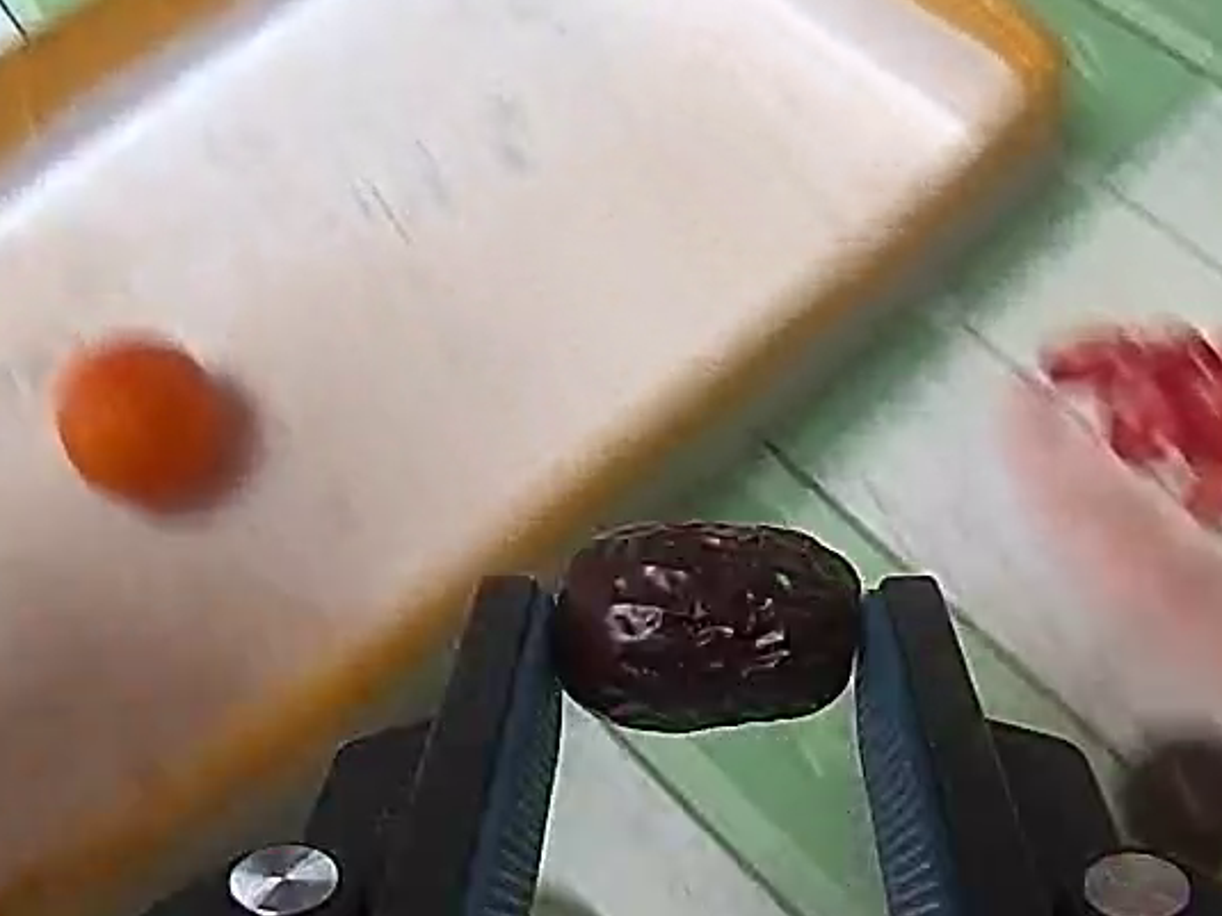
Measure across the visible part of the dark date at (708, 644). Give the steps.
Real size ≈ 1.8 cm
Endpoints: (708, 521), (708, 729)
Apparent size = 729 - 521 = 208 px
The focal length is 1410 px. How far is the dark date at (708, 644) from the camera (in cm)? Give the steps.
Depth = focal length * real size / apparent size = 1410 * 1.8 / 208 = 12.2 cm
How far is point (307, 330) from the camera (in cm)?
30.1
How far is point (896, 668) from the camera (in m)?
0.106
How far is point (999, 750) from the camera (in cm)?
9.6
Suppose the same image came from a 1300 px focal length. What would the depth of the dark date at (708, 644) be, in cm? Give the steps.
Depth = focal length * real size / apparent size = 1300 * 1.8 / 208 = 11.2 cm
